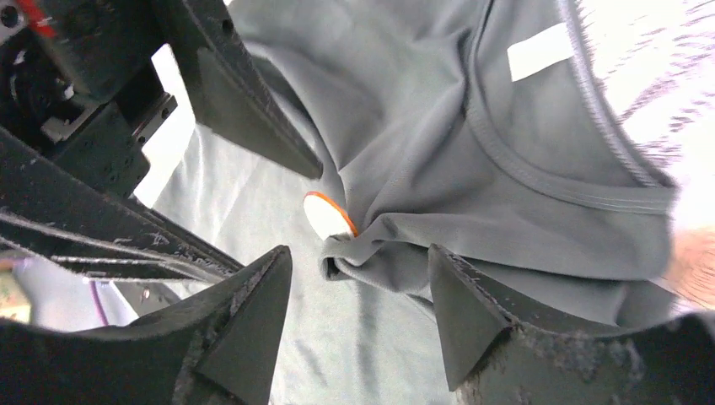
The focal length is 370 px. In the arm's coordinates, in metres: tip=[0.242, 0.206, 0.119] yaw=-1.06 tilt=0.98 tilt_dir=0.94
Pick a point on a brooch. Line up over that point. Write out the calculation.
Brooch: pixel (330, 215)
Spot straight below the gripper: (404, 240)
Gap right in the image ≈ -0.034 m
Gap up in the image ≈ 0.012 m
Image right, in the arm's axes = (cos(yaw), sin(yaw)) = (cos(-1.06), sin(-1.06)) = (0.489, -0.872)
Image up, in the arm's axes = (-sin(yaw), cos(yaw)) = (0.872, 0.489)
Move = gap right × image right + gap up × image up = -0.034 × (0.489, -0.872) + 0.012 × (0.872, 0.489) = (-0.006, 0.036) m
New position = tip + move = (0.242, 0.206) + (-0.006, 0.036) = (0.236, 0.242) m
Length of the move = √((-0.006)² + 0.036²) = 0.036 m
Lined up before moving (within 0.02 m)? 0.036 ≥ 0.02, so no
